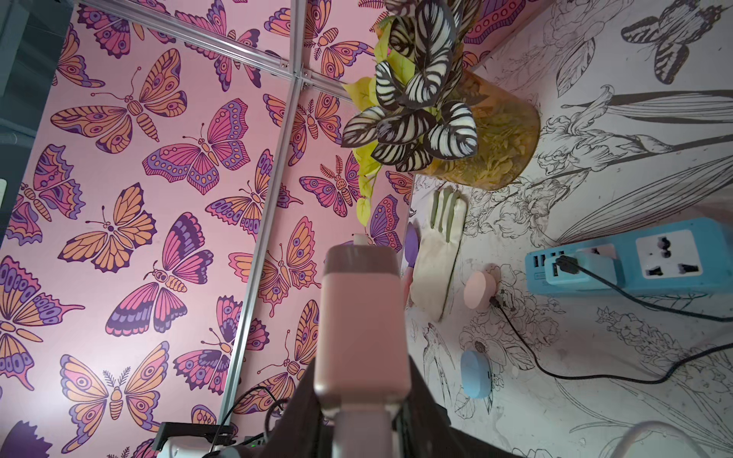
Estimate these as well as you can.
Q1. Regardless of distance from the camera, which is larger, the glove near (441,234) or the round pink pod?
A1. glove

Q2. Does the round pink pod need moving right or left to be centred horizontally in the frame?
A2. left

